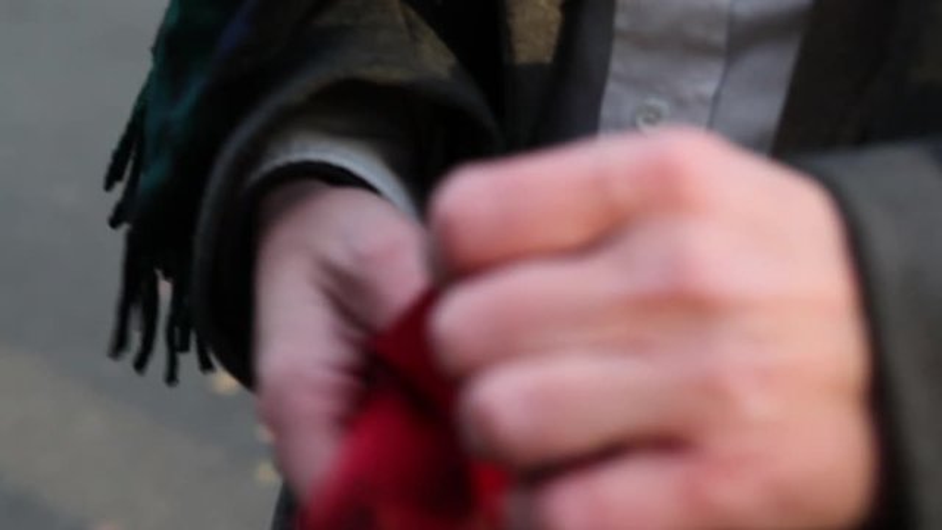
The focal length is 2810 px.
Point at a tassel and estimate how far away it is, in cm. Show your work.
Position in the image: (125, 298)
Opposite edges: (118, 358), (133, 231)
Size in pixels = √((133 - 118)² + (358 - 231)²) = 128 px
True size ≈ 5.5 cm
Distance from the camera = focal length · true size / size in pixels = 2810 · 5.5 / 128 = 120.7 cm
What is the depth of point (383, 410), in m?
0.844
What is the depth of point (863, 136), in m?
1.006
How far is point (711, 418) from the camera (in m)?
0.739
